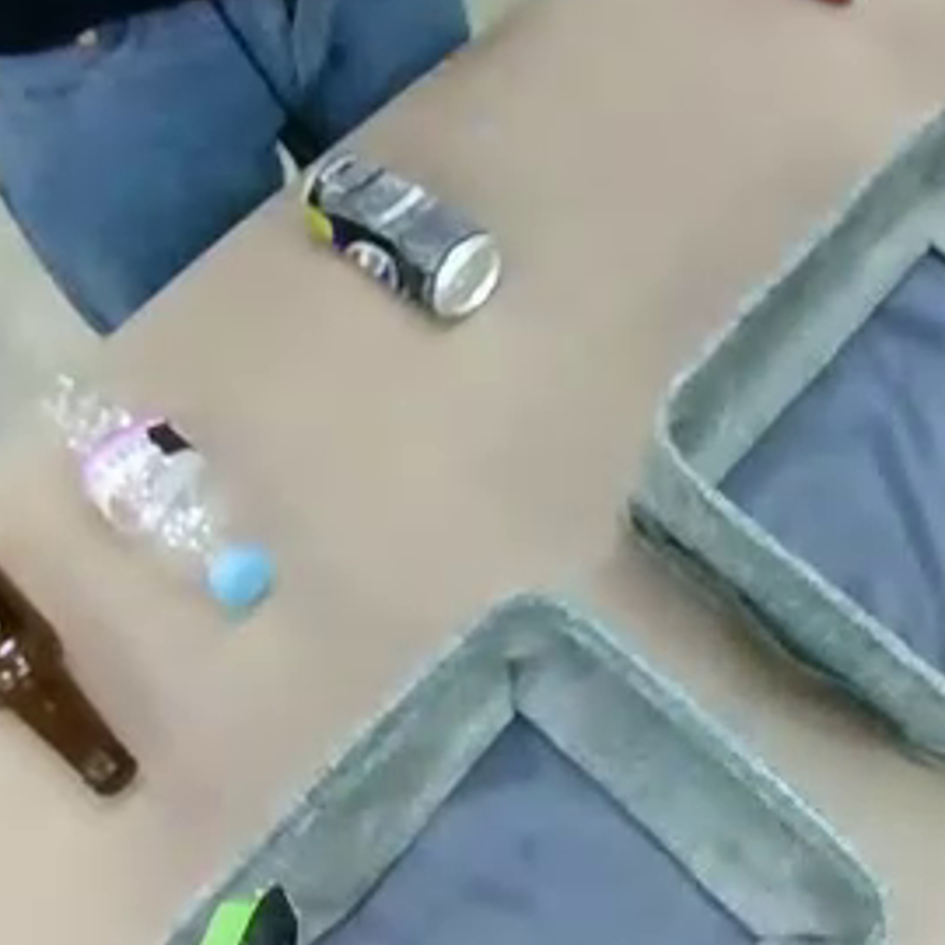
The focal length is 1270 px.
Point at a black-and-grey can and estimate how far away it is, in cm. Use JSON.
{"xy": [372, 218], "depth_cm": 58.7}
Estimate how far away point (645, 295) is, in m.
0.612
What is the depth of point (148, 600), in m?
0.571
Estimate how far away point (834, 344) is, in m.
0.602
